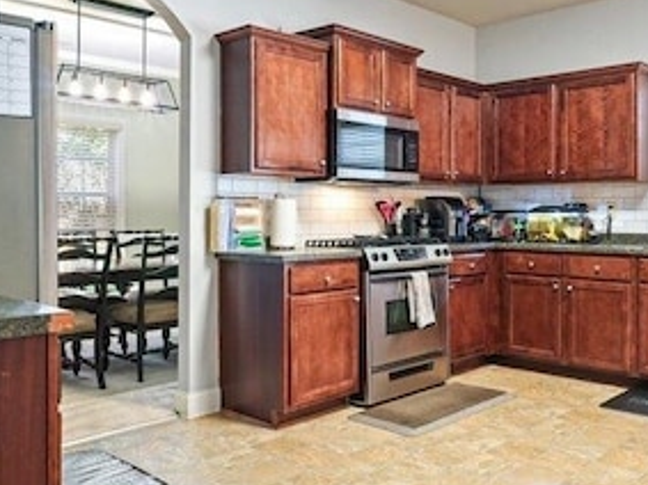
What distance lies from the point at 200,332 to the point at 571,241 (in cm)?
275

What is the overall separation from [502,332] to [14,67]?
3.74 meters

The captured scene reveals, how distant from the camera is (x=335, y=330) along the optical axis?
402cm

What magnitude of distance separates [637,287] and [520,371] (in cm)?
114

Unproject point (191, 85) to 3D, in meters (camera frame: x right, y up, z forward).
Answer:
(-0.76, 0.93, 4.12)

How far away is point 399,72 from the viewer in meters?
4.73

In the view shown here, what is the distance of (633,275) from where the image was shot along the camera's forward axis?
4.22 metres

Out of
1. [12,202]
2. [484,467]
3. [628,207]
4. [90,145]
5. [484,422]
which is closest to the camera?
[12,202]

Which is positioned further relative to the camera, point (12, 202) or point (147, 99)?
point (147, 99)

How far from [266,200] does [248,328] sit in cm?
89

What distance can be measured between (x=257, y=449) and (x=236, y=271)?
107cm

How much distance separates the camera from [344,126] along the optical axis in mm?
4424

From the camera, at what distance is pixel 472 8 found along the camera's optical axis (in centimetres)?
543

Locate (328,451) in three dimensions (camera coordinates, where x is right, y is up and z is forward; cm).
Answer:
(4, -105, 342)

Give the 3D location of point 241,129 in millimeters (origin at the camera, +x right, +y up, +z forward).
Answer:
(-462, 673, 4076)

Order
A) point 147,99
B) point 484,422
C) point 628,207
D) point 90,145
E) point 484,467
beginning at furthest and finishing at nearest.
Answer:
1. point 90,145
2. point 147,99
3. point 628,207
4. point 484,422
5. point 484,467

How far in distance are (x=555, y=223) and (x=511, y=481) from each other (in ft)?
8.62

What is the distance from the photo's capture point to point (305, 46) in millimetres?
4248

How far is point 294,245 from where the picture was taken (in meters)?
4.39

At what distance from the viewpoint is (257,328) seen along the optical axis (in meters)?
3.94

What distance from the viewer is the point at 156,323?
517cm

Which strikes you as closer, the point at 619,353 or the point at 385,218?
the point at 619,353

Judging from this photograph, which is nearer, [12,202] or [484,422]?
[12,202]
